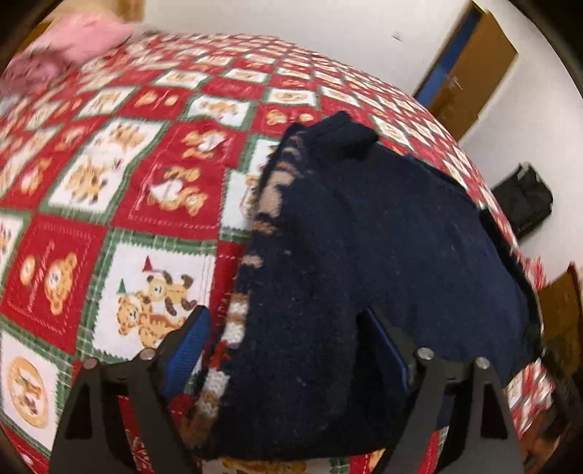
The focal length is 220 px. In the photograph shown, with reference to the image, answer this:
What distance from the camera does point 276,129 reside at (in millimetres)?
237

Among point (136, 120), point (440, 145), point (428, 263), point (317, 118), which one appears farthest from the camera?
point (440, 145)

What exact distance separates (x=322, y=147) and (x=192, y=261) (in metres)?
0.135

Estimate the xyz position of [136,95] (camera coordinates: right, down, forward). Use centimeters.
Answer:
(-21.7, -22.2, 21.1)

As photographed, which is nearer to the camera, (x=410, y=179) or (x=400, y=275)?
(x=400, y=275)

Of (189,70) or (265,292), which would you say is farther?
(189,70)

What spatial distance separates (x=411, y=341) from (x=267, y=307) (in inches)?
2.47

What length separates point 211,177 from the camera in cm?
17.3

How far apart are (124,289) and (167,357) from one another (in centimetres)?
7.2

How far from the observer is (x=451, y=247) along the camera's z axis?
0.574 feet

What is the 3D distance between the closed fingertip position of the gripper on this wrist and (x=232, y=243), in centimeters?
5.4

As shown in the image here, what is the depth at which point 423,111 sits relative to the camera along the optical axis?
61.6 cm

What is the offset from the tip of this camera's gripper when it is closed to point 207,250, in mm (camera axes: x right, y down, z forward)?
(-51, -34, 9)

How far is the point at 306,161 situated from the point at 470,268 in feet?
0.639

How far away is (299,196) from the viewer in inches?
4.86

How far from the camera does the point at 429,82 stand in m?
1.353

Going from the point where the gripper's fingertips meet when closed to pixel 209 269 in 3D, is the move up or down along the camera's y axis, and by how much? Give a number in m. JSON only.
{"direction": "up", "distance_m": 0.022}

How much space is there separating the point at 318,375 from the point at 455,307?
132 millimetres

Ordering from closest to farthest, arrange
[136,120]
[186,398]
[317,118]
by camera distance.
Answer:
[186,398], [136,120], [317,118]

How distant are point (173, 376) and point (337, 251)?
9.7 cm

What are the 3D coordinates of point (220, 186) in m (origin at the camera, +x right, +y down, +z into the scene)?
(-0.052, -0.051, 0.170)

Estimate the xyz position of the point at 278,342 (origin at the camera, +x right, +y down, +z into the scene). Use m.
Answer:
(-0.003, 0.038, 0.086)

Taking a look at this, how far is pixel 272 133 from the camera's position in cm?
23.0

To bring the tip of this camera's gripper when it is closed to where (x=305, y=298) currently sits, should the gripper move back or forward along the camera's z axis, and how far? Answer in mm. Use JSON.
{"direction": "back", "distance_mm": 34}

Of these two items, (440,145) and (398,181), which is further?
(440,145)

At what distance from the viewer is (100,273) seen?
0.349 ft

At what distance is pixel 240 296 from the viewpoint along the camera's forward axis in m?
0.096
